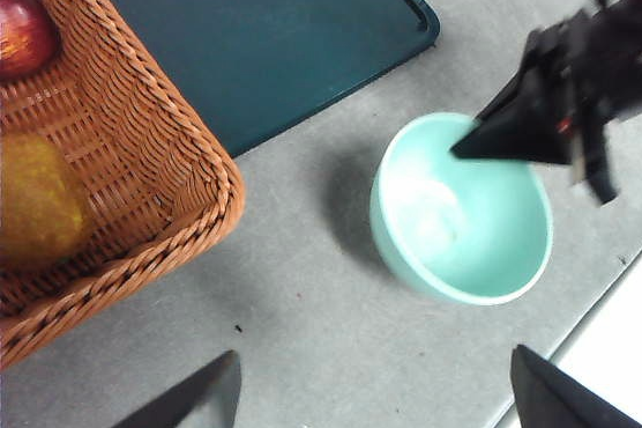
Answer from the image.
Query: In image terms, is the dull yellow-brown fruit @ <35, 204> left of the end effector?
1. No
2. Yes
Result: 2
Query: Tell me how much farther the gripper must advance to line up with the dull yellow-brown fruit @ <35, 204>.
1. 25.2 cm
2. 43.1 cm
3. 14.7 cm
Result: 3
